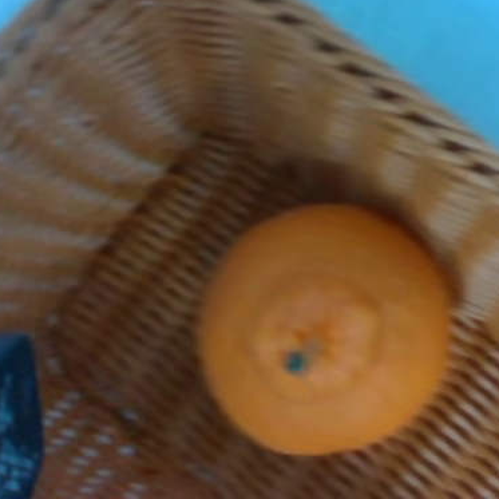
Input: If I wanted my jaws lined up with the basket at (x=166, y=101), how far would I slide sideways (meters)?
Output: 0.055 meters to the left
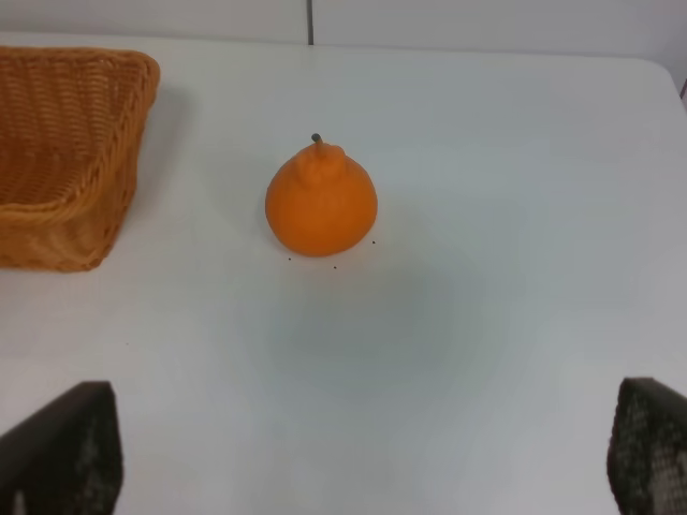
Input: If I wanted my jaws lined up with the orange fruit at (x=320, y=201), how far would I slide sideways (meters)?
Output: 0.018 meters to the left
